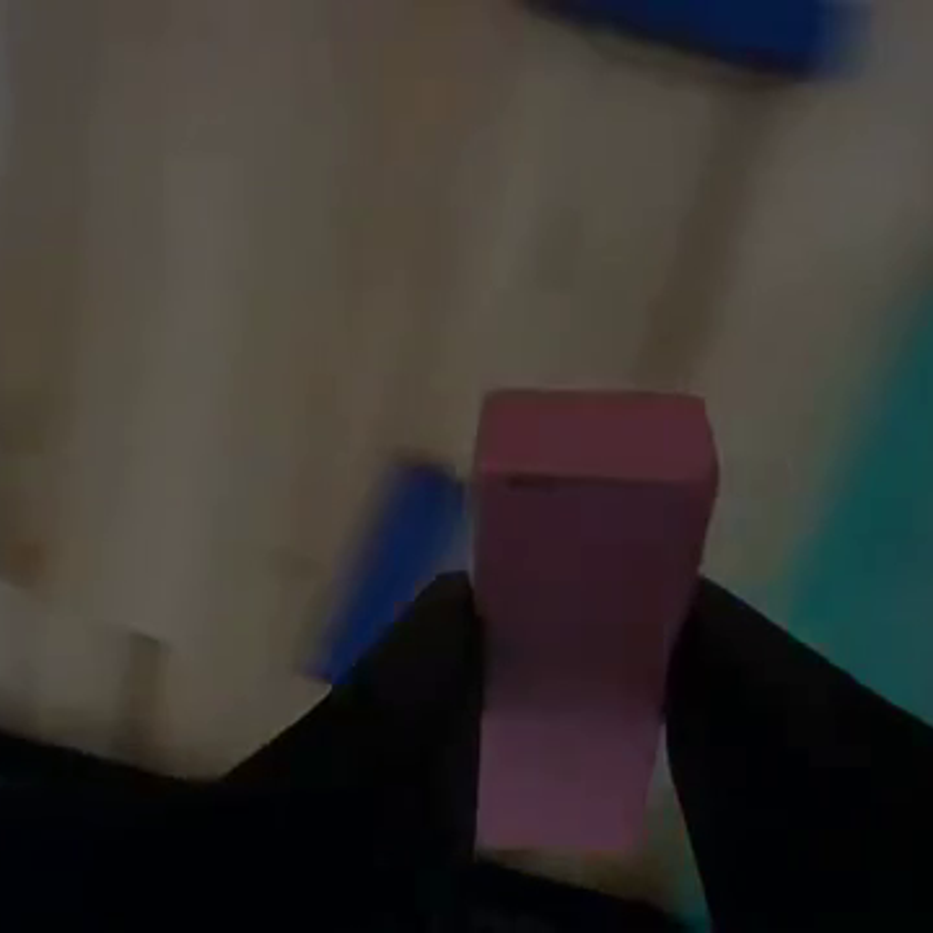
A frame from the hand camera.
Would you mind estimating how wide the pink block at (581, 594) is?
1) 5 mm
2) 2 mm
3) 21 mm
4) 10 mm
3

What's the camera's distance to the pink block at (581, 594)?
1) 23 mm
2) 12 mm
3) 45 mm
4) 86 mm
4

